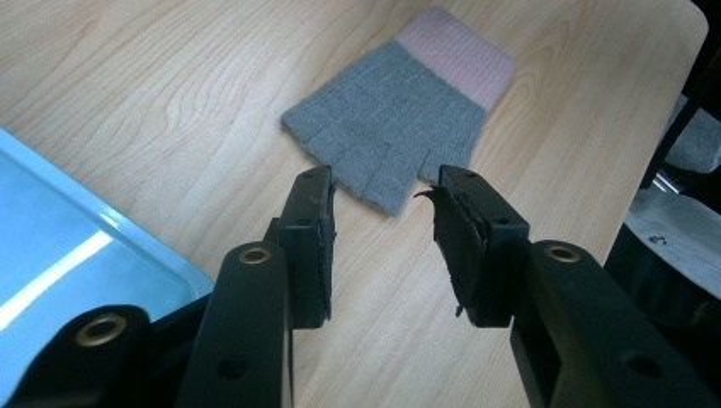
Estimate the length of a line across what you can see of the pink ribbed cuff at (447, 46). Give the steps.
Actual size ≈ 8.5 cm
Endpoints: (413, 22), (504, 87)
Size in pixels = √((504 − 413)² + (87 − 22)²) = 112 px
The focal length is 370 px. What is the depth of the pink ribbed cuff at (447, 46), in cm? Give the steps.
Distance from the camera = focal length × actual size ÷ size in pixels = 370 × 8.5 ÷ 112 = 28.1 cm
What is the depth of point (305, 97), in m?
0.240
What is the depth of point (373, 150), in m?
0.237
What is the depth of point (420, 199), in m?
0.237
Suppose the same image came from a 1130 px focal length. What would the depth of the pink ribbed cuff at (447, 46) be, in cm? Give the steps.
Distance from the camera = focal length × actual size ÷ size in pixels = 1130 × 8.5 ÷ 112 = 85.8 cm
